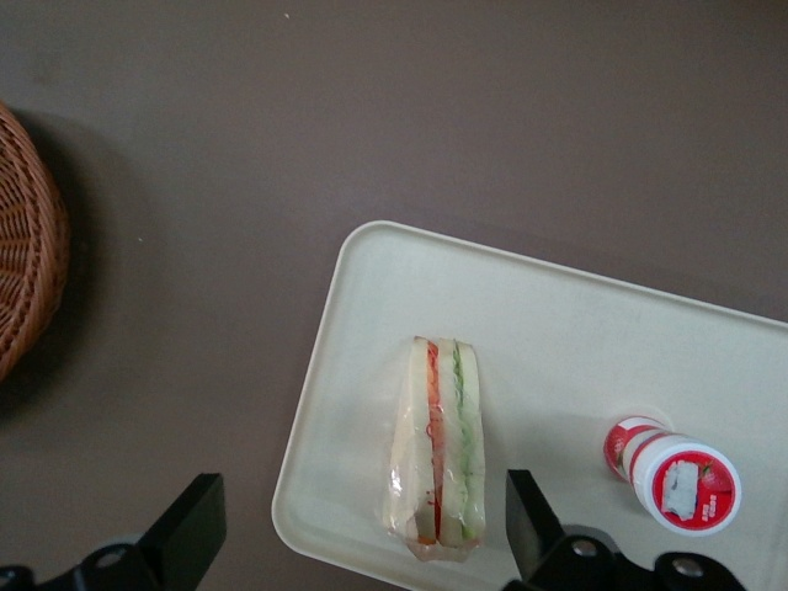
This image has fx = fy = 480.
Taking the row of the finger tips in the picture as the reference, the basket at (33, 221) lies above it.
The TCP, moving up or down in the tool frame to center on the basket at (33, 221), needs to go 8.0 cm up.
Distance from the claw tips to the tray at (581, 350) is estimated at 24.7 cm.
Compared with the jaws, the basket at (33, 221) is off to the left.
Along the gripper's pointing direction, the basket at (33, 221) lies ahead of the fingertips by 19.9 cm.
